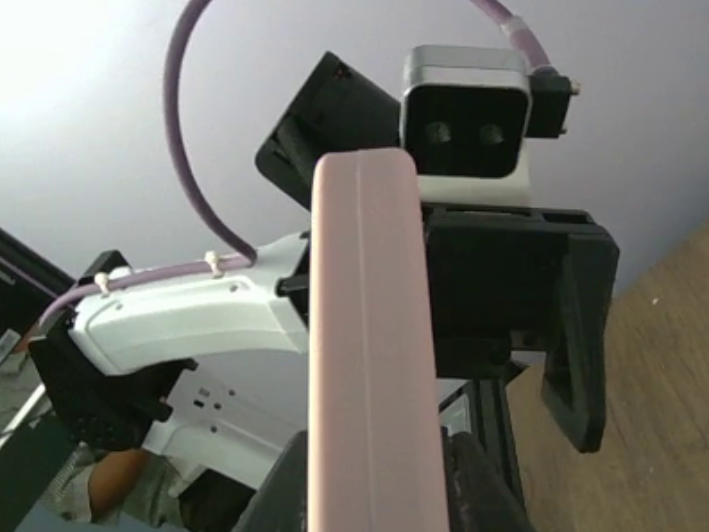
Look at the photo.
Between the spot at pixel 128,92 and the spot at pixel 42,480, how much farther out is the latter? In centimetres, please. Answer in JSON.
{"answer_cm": 32.4}

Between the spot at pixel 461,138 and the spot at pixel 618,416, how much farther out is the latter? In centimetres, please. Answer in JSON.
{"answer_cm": 39.5}

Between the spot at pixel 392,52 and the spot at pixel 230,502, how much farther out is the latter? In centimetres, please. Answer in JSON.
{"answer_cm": 81.9}

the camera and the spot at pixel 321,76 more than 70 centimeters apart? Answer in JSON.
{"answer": false}

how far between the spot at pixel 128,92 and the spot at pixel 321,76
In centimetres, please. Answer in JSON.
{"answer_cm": 49.5}

